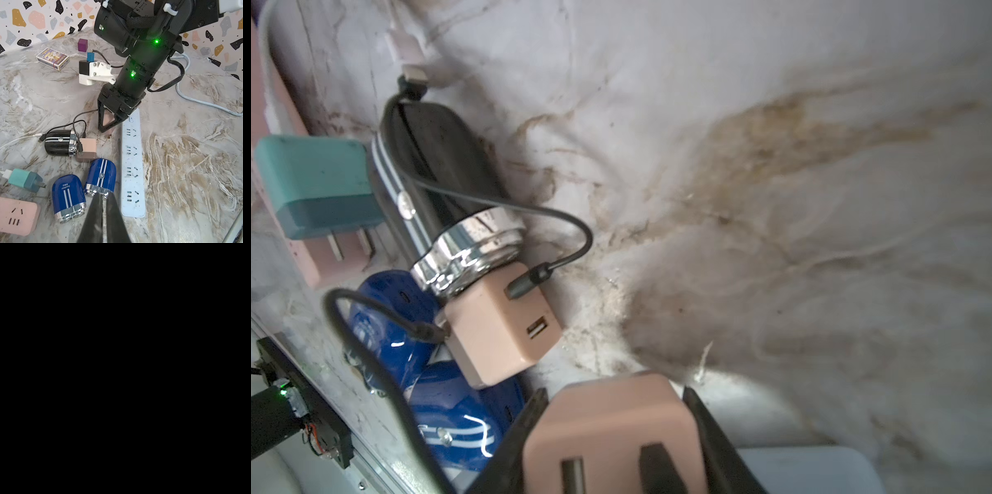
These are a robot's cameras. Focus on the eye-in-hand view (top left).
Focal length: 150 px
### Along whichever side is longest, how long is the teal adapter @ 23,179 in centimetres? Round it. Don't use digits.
Eight centimetres

